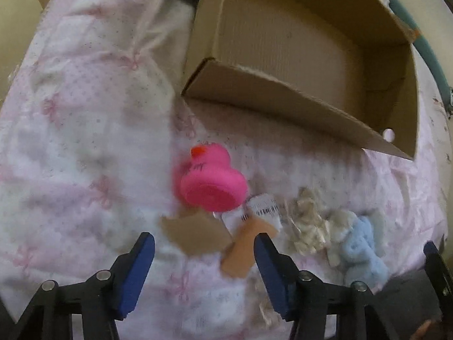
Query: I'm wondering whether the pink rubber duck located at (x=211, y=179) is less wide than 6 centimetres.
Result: Yes.
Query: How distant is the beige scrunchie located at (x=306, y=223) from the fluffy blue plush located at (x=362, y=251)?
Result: 8.2 centimetres.
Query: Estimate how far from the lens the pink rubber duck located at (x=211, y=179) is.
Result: 12.0 centimetres.
